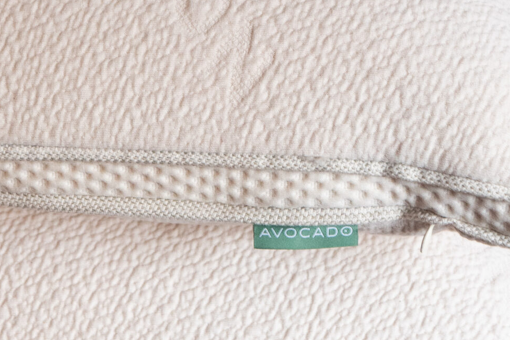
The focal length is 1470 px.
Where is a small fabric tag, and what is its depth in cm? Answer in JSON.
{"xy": [303, 236], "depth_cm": 74.3}
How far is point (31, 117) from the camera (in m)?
0.748
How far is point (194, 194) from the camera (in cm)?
73.9
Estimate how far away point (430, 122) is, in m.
0.704
